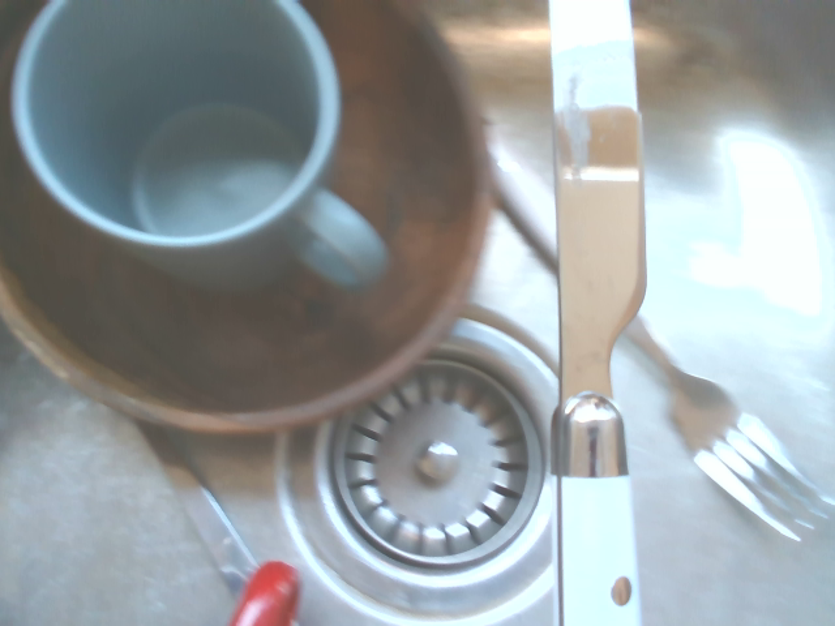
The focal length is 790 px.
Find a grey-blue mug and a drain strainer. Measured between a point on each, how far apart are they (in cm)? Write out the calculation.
Grey-blue mug: pixel (178, 123), depth ≈ 29.4 cm
Drain strainer: pixel (439, 462), depth ≈ 29.5 cm
Gap in the image plane ≈ 15.9 cm
Depth gap = 29.5 - 29.4 = 0.1 cm
Total distance = √(gap in the image plane² + depth gap²) = √(15.9² + 0.1²) = 15.9 cm
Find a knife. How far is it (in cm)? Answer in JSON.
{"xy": [265, 590], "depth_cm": 25.5}
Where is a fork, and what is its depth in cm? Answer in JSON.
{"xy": [735, 449], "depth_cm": 30.3}
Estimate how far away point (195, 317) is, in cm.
30.4
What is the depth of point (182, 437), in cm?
29.2
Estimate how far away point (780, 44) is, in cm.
33.5
